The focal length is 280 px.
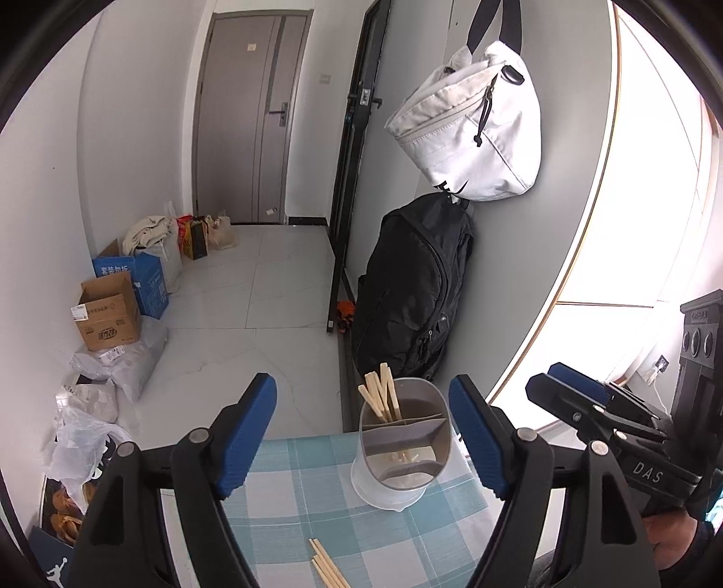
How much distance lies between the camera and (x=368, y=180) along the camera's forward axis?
1.182 metres

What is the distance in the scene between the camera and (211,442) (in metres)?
0.068

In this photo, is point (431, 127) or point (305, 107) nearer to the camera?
point (431, 127)

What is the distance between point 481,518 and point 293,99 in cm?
253.5

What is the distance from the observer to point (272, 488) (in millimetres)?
323

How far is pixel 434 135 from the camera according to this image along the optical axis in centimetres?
30.2

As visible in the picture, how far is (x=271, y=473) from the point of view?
0.344 meters

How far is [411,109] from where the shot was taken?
28.7 cm

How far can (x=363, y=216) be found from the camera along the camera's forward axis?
1286 mm

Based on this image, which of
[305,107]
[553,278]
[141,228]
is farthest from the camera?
[305,107]

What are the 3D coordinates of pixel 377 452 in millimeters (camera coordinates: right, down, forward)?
(21, 182, 322)

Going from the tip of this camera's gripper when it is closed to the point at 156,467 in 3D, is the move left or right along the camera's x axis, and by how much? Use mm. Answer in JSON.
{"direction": "left", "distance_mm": 61}

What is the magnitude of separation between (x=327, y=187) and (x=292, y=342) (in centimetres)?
158.7

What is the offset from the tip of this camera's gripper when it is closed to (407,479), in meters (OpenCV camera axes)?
(0.058, 0.178, 0.168)

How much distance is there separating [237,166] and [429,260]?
2184 millimetres

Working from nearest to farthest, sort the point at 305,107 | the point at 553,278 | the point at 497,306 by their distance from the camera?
the point at 553,278 < the point at 497,306 < the point at 305,107

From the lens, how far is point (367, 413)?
296 millimetres

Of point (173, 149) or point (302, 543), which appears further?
point (173, 149)

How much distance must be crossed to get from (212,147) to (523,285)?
7.934 feet

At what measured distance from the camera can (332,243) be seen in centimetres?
206.8

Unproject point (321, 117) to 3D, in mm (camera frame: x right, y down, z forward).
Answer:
(-322, -1536, 1843)

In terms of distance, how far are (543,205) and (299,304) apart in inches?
48.26

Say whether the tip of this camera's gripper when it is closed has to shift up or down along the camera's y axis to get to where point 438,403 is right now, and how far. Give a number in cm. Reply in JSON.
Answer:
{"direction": "down", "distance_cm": 7.9}

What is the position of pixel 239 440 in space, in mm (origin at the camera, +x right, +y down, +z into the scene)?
(-38, 41, 74)

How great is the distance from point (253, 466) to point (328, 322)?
0.868 m

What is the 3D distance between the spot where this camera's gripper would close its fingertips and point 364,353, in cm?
52.0

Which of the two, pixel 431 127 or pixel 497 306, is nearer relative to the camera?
pixel 431 127
